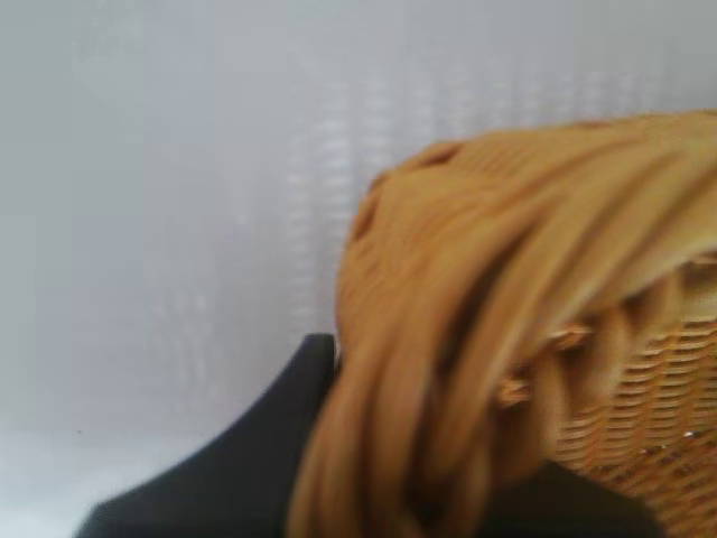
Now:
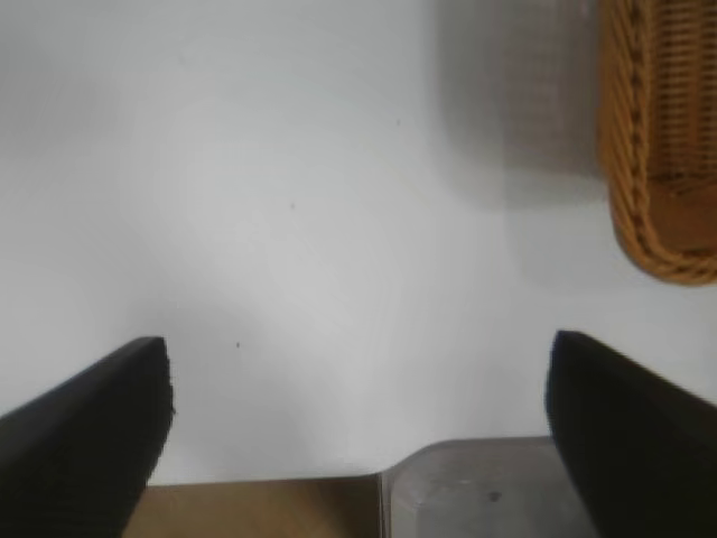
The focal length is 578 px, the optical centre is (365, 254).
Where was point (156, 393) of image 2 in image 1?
on the gripper
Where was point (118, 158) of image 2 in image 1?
out of view
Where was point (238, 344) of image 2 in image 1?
out of view
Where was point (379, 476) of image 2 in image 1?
out of view
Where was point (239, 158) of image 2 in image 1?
out of view
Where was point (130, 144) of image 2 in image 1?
out of view
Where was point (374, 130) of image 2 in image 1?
out of view
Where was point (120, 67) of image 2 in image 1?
out of view
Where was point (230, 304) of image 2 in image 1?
out of view
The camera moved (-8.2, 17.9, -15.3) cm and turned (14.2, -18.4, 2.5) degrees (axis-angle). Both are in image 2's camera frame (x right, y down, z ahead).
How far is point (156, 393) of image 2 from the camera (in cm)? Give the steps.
Match in image 1: it moves with the camera, so can't triangulate
Depth by eye ~ 11.5 cm
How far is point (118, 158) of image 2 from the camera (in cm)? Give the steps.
Match in image 1: out of view, so can't triangulate
Depth by eye ~ 31.7 cm
